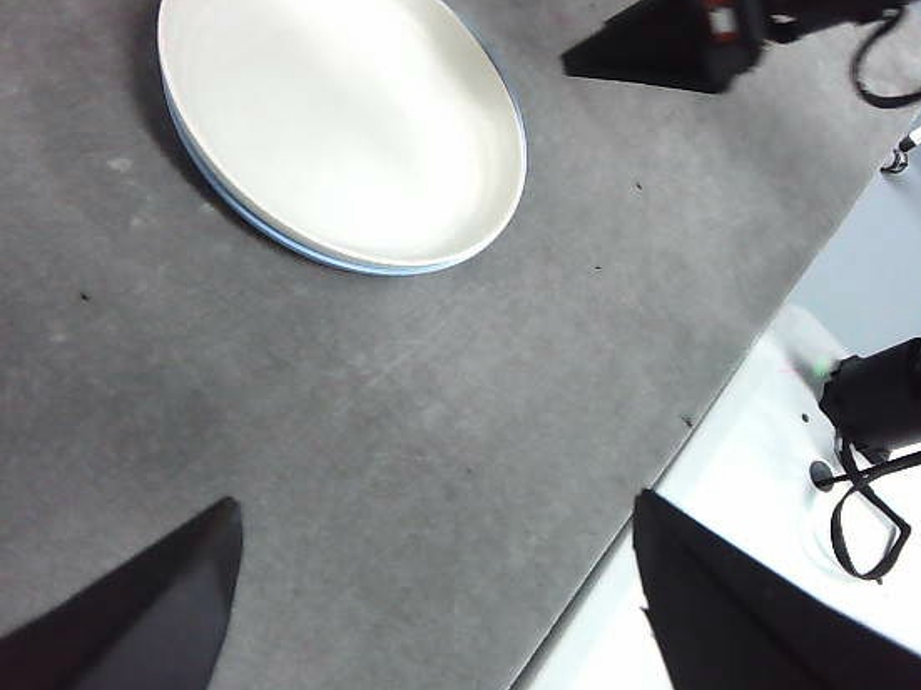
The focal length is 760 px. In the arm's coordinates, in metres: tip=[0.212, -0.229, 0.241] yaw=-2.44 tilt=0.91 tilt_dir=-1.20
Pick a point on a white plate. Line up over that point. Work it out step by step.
White plate: at (351, 116)
Going straight down, the gripper lands at: (235, 646)
Offset right in the image ≈ 0.028 m
Offset up in the image ≈ 0.273 m
Image right, in the arm's axes = (cos(yaw), sin(yaw)) = (cos(-2.44), sin(-2.44)) = (-0.764, -0.645)
Image up, in the arm's axes = (-sin(yaw), cos(yaw)) = (0.645, -0.764)
Move = offset right * image right + offset up * image up = 0.028 * (-0.764, -0.645) + 0.273 * (0.645, -0.764) = (0.155, -0.227) m
Target = tip + move = (0.212, -0.229) + (0.155, -0.227) = (0.367, -0.456) m
Distance to move = sqrt(0.155^2 + (-0.227)^2) = 0.275 m
Lined up before the move (within 0.02 m)? 0.275 >= 0.02, so no
